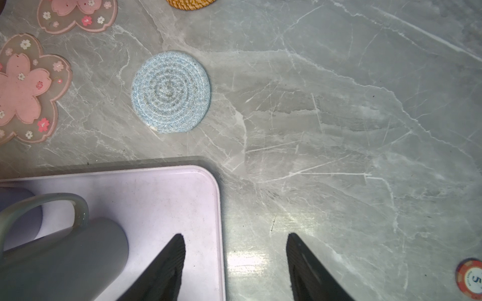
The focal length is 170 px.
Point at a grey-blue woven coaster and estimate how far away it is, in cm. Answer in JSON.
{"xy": [171, 88], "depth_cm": 22.5}
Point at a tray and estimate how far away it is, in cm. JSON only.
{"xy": [161, 202], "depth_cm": 21.5}
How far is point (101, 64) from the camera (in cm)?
23.9
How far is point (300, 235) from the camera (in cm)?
20.6
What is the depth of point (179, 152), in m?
0.22
